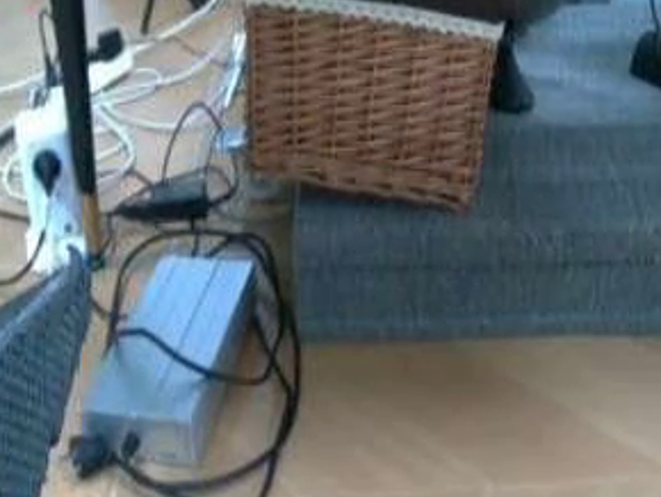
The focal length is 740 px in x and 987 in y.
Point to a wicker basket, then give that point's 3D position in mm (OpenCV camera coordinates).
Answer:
(365,64), at (43, -164, 874)

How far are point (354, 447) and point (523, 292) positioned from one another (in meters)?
0.270

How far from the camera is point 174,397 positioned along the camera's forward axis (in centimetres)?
81.4

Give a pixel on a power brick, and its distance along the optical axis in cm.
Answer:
(172, 349), 83.5 cm

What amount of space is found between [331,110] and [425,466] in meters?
0.336

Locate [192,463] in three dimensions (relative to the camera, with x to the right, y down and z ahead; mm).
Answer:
(-150, 175, 799)

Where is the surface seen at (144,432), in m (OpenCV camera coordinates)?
(-0.202, 0.149, 0.800)

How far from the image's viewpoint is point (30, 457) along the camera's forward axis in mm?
100

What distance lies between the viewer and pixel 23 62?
1.755 metres

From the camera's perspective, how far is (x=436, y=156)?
913mm

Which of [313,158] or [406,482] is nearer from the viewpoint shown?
[406,482]

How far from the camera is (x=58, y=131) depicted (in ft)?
3.469

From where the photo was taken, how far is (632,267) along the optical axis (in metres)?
0.908

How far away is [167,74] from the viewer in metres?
1.661

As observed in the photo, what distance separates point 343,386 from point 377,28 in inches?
12.56

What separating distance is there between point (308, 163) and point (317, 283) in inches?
4.51

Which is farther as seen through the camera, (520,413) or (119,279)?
(119,279)

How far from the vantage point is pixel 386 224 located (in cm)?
91.4
